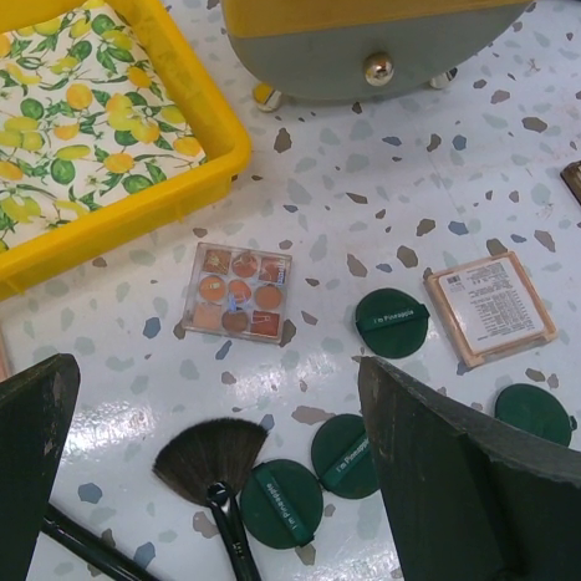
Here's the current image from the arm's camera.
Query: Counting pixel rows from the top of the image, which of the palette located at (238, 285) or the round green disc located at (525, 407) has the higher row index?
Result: The round green disc.
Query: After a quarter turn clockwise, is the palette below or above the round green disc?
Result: Above.
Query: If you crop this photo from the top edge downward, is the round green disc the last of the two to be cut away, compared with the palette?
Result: Yes.
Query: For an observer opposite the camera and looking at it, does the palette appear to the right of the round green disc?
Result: Yes.
